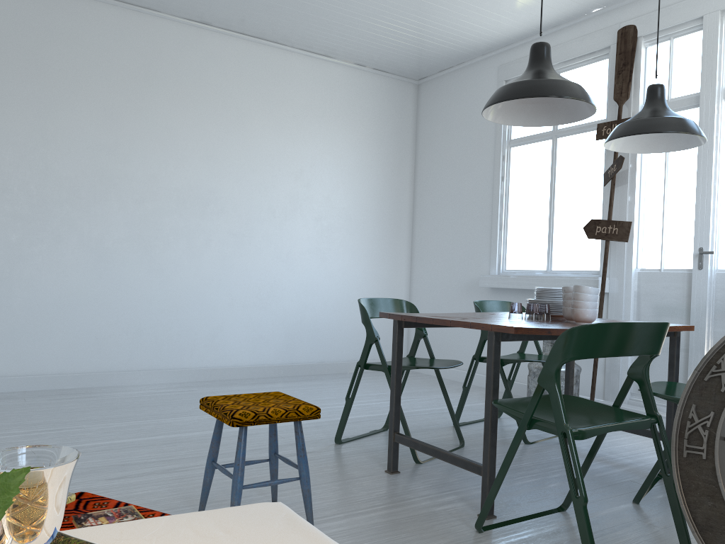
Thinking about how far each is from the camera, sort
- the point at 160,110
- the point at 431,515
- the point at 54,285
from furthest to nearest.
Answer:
1. the point at 160,110
2. the point at 54,285
3. the point at 431,515

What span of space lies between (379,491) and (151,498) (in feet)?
3.78

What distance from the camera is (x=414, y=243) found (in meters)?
7.96

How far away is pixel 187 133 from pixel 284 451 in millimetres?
3752

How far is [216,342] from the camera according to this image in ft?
21.7

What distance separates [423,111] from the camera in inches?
311

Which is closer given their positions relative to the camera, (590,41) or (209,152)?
(590,41)

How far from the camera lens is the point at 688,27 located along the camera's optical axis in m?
5.10

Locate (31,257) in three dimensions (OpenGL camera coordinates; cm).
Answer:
(-298, 23, -564)

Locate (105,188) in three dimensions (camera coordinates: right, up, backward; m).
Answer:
(-2.44, 0.91, -5.97)

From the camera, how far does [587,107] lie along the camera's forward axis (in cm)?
370

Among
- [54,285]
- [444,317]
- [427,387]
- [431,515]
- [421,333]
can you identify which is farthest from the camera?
[427,387]

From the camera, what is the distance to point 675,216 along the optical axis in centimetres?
518

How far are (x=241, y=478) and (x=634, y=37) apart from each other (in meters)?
4.99

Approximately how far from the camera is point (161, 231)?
6272 mm

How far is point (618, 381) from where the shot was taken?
5.47 metres

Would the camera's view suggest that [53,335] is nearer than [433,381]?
Yes

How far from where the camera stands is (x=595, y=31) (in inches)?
229

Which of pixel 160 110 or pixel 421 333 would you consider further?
pixel 160 110

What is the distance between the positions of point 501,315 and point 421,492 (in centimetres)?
128

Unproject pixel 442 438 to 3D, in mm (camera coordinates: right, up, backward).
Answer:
(576, -1114, -4501)

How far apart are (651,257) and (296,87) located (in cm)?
413

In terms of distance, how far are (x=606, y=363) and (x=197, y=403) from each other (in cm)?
360
